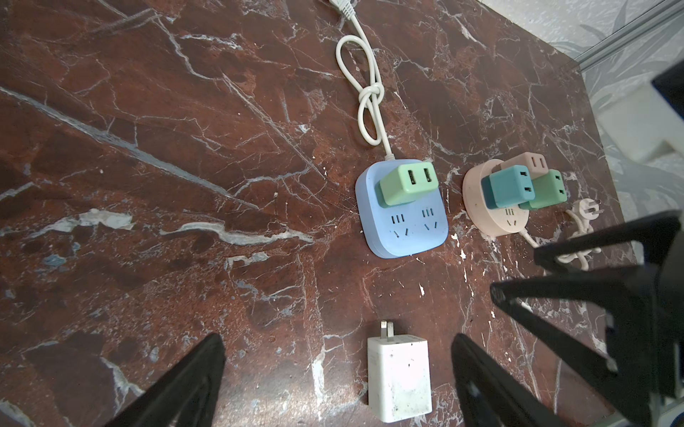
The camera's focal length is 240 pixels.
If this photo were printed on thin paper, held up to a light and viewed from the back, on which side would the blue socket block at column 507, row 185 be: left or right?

Left

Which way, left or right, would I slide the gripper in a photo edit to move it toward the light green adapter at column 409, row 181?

Right

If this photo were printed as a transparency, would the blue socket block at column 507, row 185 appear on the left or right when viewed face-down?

Left

